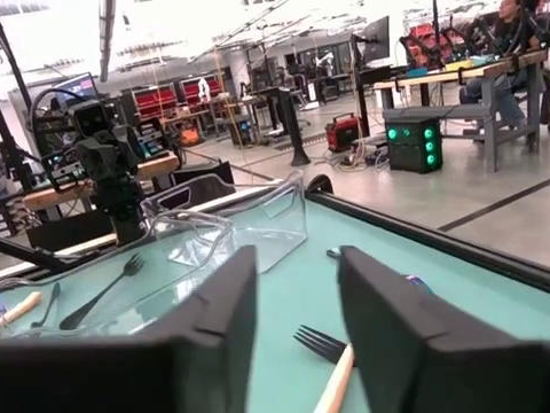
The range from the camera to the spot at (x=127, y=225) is 71 centimetres.
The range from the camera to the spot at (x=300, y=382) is 33 centimetres.
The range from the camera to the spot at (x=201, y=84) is 445 centimetres.
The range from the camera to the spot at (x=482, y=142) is 385 centimetres.
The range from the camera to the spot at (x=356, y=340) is 9 centimetres.
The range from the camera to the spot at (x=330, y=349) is 35 centimetres.
